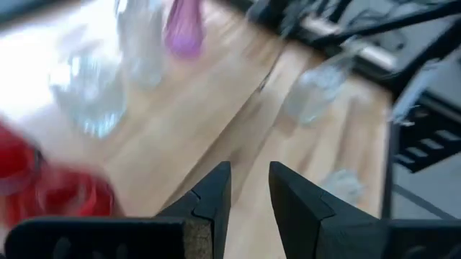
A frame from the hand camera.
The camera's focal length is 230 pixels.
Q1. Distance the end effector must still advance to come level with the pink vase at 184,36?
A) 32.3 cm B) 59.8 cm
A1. A)

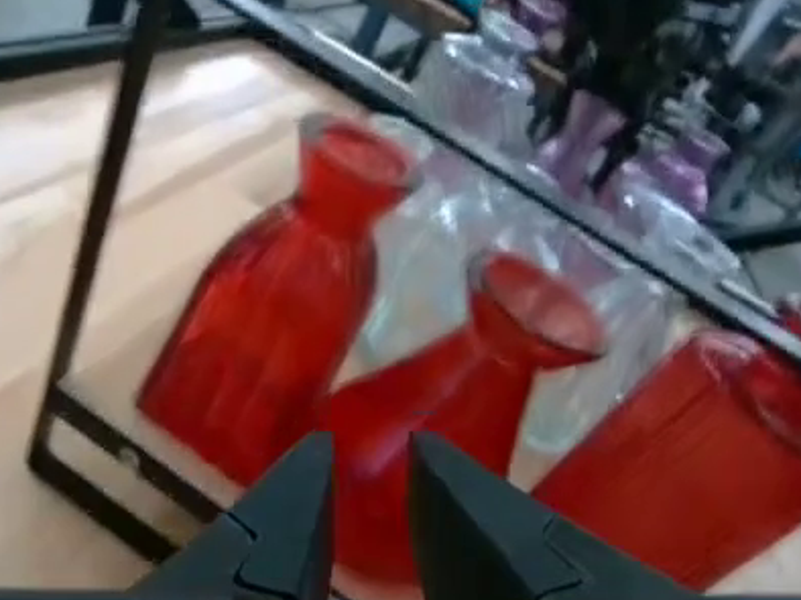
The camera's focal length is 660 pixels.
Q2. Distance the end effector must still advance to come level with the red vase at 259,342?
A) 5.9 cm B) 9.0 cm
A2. B)

